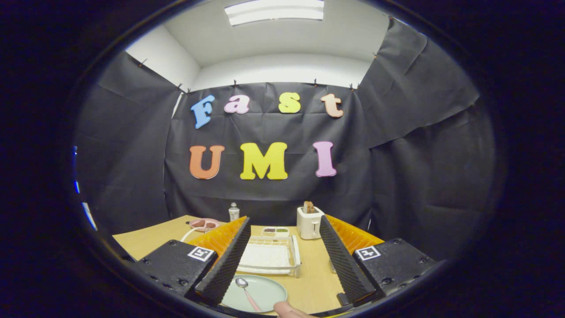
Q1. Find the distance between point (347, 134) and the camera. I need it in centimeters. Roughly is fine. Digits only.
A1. 111

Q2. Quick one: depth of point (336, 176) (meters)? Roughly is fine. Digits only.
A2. 1.05

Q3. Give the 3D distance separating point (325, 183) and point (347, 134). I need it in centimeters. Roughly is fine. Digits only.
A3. 52

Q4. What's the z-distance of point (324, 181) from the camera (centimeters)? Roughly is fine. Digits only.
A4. 103

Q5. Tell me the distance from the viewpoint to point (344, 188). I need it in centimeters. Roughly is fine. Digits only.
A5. 103

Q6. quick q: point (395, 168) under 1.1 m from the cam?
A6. Yes.

